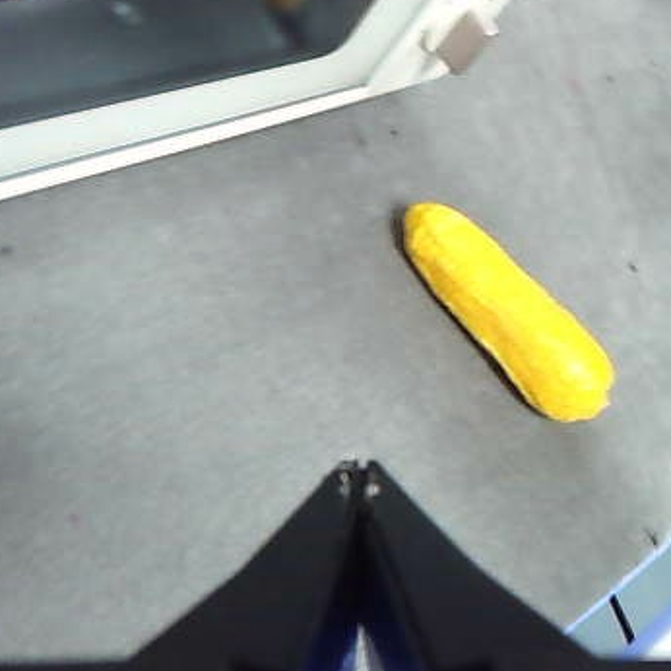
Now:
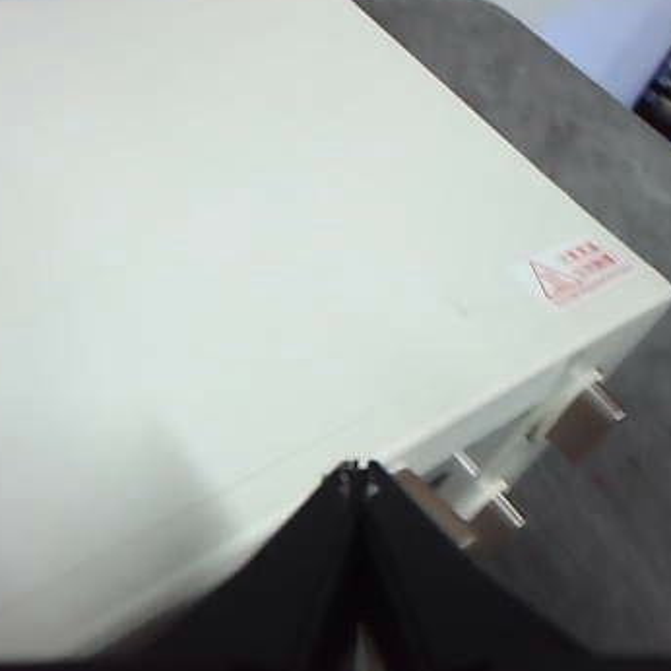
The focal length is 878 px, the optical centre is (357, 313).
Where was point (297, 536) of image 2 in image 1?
on the gripper
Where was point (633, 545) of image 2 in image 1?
[588, 139]
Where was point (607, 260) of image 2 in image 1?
out of view
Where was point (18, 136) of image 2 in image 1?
out of view
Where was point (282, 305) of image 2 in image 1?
out of view
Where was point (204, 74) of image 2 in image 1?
out of view
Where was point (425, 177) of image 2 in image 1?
out of view
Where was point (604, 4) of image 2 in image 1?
out of view
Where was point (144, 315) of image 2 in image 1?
out of view
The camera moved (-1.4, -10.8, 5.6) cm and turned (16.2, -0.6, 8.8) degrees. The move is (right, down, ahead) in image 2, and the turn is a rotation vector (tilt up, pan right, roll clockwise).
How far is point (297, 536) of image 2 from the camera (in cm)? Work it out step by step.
Match in image 1: it moves with the camera, so can't triangulate
Estimated depth ~ 10.4 cm
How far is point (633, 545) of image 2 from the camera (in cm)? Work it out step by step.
Match in image 1: (588, 139)
Lens distortion: small
Without the rotation = (588, 139) rotated by (-16.2, 0.6, -8.8) degrees = (583, 355)
Shift in y = 355 - 545 = -190 px
Pixels from centre = 355 - 313 = 42 px
Depth = (focal length * move down - pixels from centre * move ahead) / shift = (878 * (-10.8) - 42 * 5.6) / (-190) = (-9482.4 - 235.2) / (-190) = -9717.6 / (-190) = 51.1 cm
